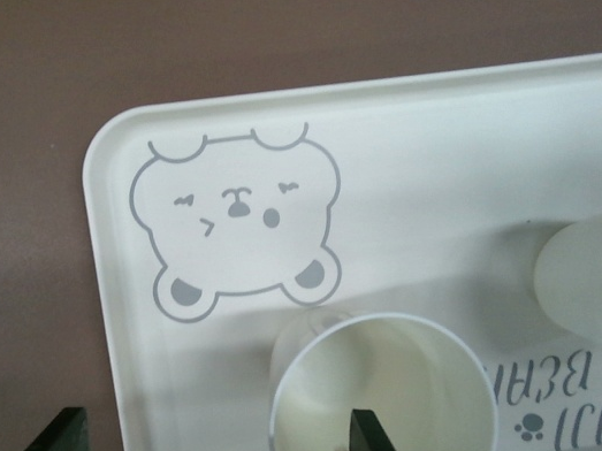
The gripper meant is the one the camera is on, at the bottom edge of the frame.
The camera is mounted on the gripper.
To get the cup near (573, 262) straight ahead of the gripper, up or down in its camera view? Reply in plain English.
From the wrist cam's viewpoint, getting the tool on the cup near (573, 262) means going up.
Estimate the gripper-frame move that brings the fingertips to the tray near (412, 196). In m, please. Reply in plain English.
Relative to the gripper's fingertips, the tray is positioned 0.094 metres to the right, 0.091 metres up and 0.068 metres forward.
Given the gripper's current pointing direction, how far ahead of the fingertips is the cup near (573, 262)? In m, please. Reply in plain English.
The approach depth from the fingertips to the cup near (573, 262) is about 0.044 metres.
